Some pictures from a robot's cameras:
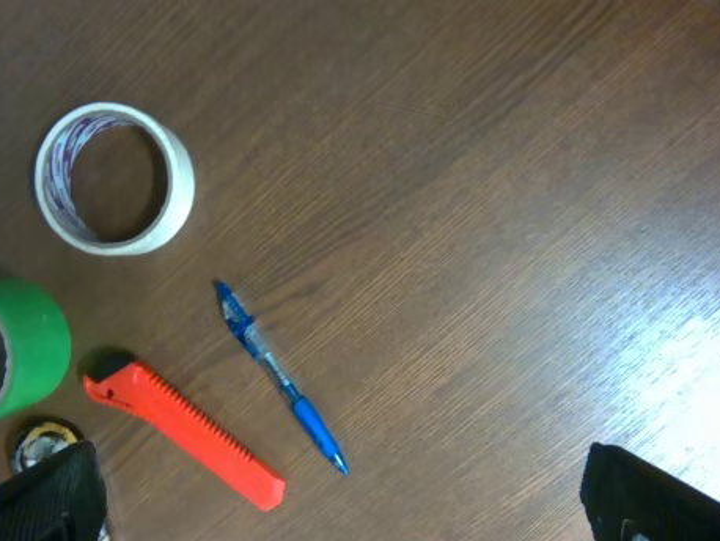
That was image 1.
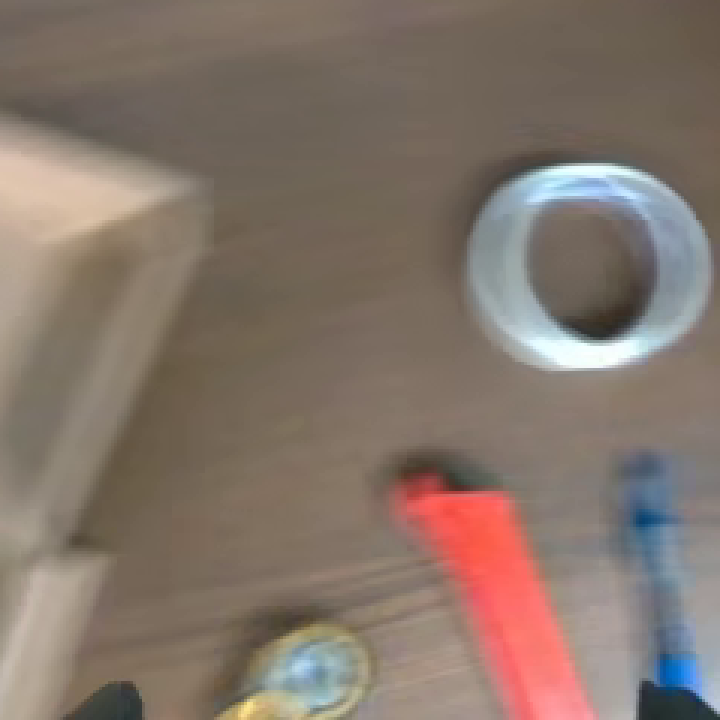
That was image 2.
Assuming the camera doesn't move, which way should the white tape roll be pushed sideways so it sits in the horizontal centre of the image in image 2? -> left
